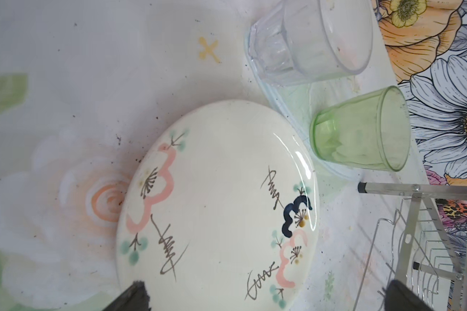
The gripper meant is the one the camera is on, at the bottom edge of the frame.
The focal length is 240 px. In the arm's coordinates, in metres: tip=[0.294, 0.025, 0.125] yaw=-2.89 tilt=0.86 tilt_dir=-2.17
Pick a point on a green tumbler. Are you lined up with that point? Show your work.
Green tumbler: at (359, 130)
Spot straight below the gripper: (163, 240)
Error right in the picture ≈ 0.163 m
Error up in the picture ≈ 0.086 m
Picture right, in the arm's axes = (cos(yaw), sin(yaw)) = (cos(-2.89), sin(-2.89)) = (-0.969, -0.249)
Picture up, in the arm's axes = (-sin(yaw), cos(yaw)) = (0.249, -0.969)
Move = error right · picture right + error up · picture up = 0.163 · (-0.969, -0.249) + 0.086 · (0.249, -0.969) = (-0.137, -0.124) m
Goal = tip + move = (0.294, 0.025) + (-0.137, -0.124) = (0.157, -0.099) m
Length of the move = √((-0.137)² + (-0.124)²) = 0.185 m
Lined up (within 0.02 m)? 0.185 ≥ 0.02, so no
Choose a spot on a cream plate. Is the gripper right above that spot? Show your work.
Cream plate: at (218, 230)
Spot straight below the gripper: (163, 240)
Error right in the picture ≈ 0.047 m
Error up in the picture ≈ -0.001 m
Picture right, in the arm's axes = (cos(yaw), sin(yaw)) = (cos(-2.89), sin(-2.89)) = (-0.969, -0.249)
Picture up, in the arm's axes = (-sin(yaw), cos(yaw)) = (0.249, -0.969)
Move = error right · picture right + error up · picture up = 0.047 · (-0.969, -0.249) + (-0.001) · (0.249, -0.969) = (-0.046, -0.011) m
Goal = tip + move = (0.294, 0.025) + (-0.046, -0.011) = (0.248, 0.014) m
Length of the move = √((-0.046)² + (-0.011)²) = 0.047 m
Lined up (within 0.02 m)? 0.047 ≥ 0.02, so no
